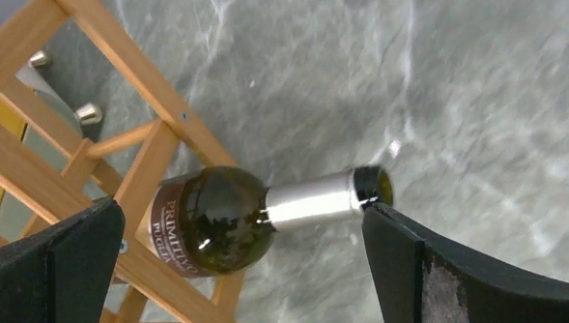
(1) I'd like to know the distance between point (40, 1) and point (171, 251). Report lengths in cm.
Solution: 16.6 centimeters
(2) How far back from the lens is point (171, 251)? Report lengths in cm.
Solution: 26.5 centimeters
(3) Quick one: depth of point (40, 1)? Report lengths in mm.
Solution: 224 millimeters
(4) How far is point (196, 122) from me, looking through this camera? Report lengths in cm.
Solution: 29.5 centimeters
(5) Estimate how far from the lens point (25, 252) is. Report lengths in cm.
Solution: 9.0 centimeters
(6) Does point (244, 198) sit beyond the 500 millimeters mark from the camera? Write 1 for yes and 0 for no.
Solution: 0
